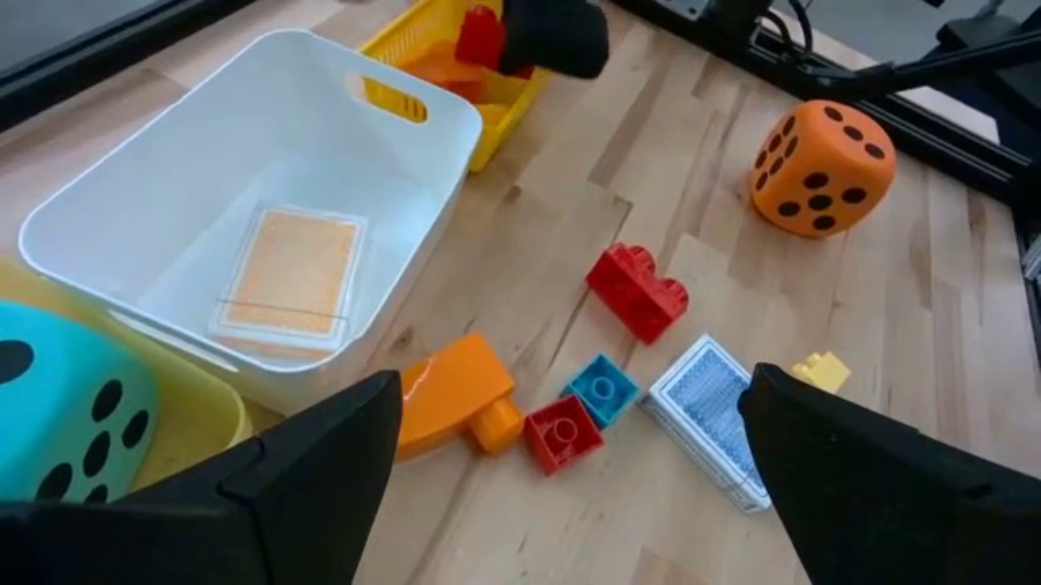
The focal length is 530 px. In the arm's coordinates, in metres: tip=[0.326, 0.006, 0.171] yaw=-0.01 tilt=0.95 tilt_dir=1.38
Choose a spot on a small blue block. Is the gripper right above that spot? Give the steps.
Small blue block: pixel (602, 384)
Going straight down, the gripper lands at: (454, 533)
Offset right in the picture ~ 0.077 m
Offset up in the picture ~ 0.080 m
Picture right, in the arm's axes = (cos(yaw), sin(yaw)) = (cos(-0.01), sin(-0.01)) = (1.000, -0.010)
Picture up, in the arm's axes = (-sin(yaw), cos(yaw)) = (0.010, 1.000)
Move = offset right * picture right + offset up * picture up = 0.077 * (1.000, -0.010) + 0.080 * (0.010, 1.000) = (0.078, 0.079) m
Target = tip + move = (0.326, 0.006) + (0.078, 0.079) = (0.404, 0.085) m
Distance to move = sqrt(0.078**2 + 0.079**2) = 0.111 m
Lined up (within 0.02 m)? 0.111 >= 0.02, so no
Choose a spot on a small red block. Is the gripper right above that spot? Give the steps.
Small red block: pixel (482, 33)
Going straight down, the gripper lands at: (454, 533)
Offset right in the picture ~ -0.012 m (measured parallel to the ground, though from here the point appears right of the landing spot)
Offset up in the picture ~ 0.355 m
Picture right, in the arm's axes = (cos(yaw), sin(yaw)) = (cos(-0.01), sin(-0.01)) = (1.000, -0.010)
Picture up, in the arm's axes = (-sin(yaw), cos(yaw)) = (0.010, 1.000)
Move = offset right * picture right + offset up * picture up = -0.012 * (1.000, -0.010) + 0.355 * (0.010, 1.000) = (-0.008, 0.355) m
Target = tip + move = (0.326, 0.006) + (-0.008, 0.355) = (0.318, 0.361) m
Distance to move = sqrt((-0.008)**2 + 0.355**2) = 0.355 m
Lined up (within 0.02 m)? 0.355 >= 0.02, so no
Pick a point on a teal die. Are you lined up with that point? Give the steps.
Teal die: pixel (77, 384)
Going straight down, the gripper lands at: (454, 533)
Offset right in the picture ~ -0.150 m
Offset up in the picture ~ 0.032 m
Picture right, in the arm's axes = (cos(yaw), sin(yaw)) = (cos(-0.01), sin(-0.01)) = (1.000, -0.010)
Picture up, in the arm's axes = (-sin(yaw), cos(yaw)) = (0.010, 1.000)
Move = offset right * picture right + offset up * picture up = -0.150 * (1.000, -0.010) + 0.032 * (0.010, 1.000) = (-0.150, 0.034) m
Target = tip + move = (0.326, 0.006) + (-0.150, 0.034) = (0.176, 0.040) m
Distance to move = sqrt((-0.150)**2 + 0.034**2) = 0.154 m
Lined up (within 0.02 m)? 0.154 >= 0.02, so no
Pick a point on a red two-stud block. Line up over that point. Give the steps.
Red two-stud block: pixel (648, 299)
Going straight down, the gripper lands at: (454, 533)
Offset right in the picture ~ 0.109 m
Offset up in the picture ~ 0.136 m
Picture right, in the arm's axes = (cos(yaw), sin(yaw)) = (cos(-0.01), sin(-0.01)) = (1.000, -0.010)
Picture up, in the arm's axes = (-sin(yaw), cos(yaw)) = (0.010, 1.000)
Move = offset right * picture right + offset up * picture up = 0.109 * (1.000, -0.010) + 0.136 * (0.010, 1.000) = (0.110, 0.135) m
Target = tip + move = (0.326, 0.006) + (0.110, 0.135) = (0.436, 0.141) m
Distance to move = sqrt(0.110**2 + 0.135**2) = 0.174 m
Lined up before moving (within 0.02 m)? 0.174 >= 0.02, so no
